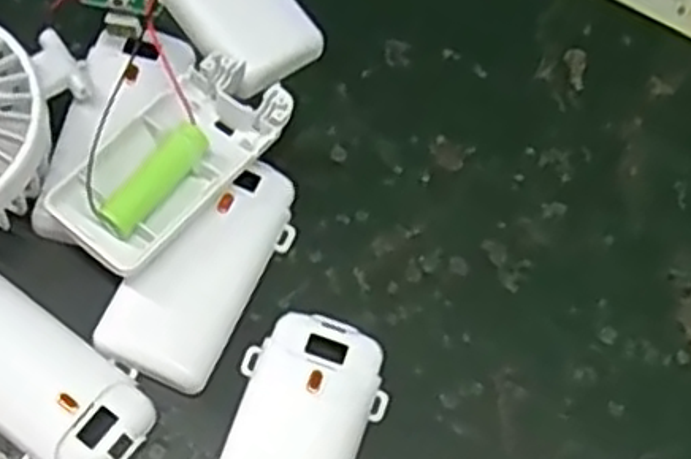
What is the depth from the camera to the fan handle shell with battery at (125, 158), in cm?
34.6
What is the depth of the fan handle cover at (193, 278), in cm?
34.3
